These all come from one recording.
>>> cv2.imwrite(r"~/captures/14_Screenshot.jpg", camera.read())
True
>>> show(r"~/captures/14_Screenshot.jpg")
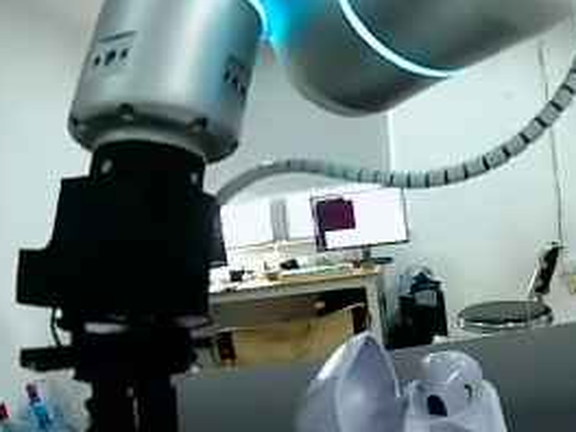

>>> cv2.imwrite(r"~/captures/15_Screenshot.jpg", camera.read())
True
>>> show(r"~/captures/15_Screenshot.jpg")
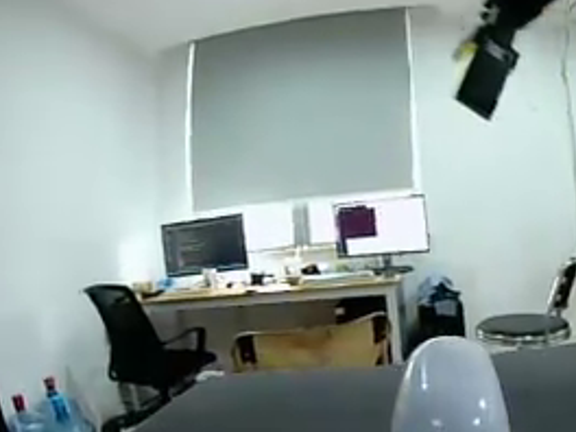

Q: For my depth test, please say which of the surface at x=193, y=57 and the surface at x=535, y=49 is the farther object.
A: The surface at x=193, y=57, I'd say.
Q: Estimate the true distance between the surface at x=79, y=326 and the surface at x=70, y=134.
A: 1.07 m or so.
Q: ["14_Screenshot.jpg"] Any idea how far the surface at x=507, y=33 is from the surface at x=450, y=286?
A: About 2.76 m apart.
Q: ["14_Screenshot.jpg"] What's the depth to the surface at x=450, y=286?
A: The camera is 2.71 m from the surface at x=450, y=286.
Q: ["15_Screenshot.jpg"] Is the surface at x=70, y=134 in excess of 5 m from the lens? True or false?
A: False.
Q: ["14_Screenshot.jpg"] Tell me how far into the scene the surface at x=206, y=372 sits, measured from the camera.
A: It's 0.68 m away.
